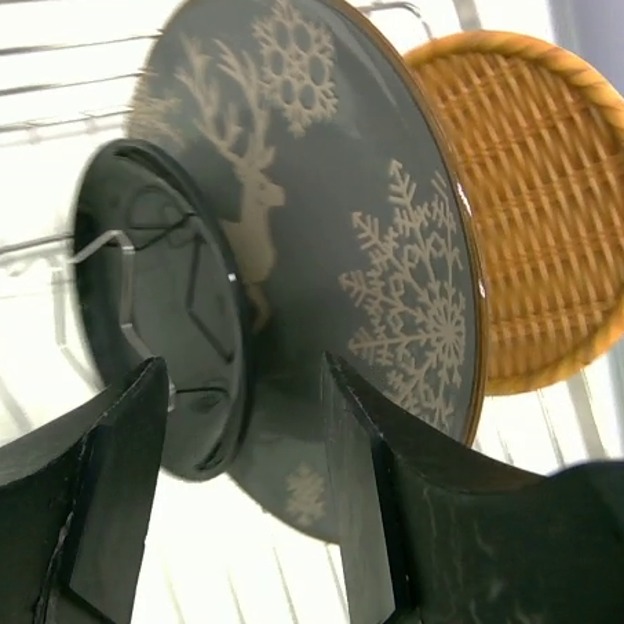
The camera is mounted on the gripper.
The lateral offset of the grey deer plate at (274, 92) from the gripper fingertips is 0.4 inches right.
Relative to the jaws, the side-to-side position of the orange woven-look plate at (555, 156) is 5.3 inches right.
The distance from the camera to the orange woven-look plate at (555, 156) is 9.3 inches.
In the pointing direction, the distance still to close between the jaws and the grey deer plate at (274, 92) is 3.7 inches.
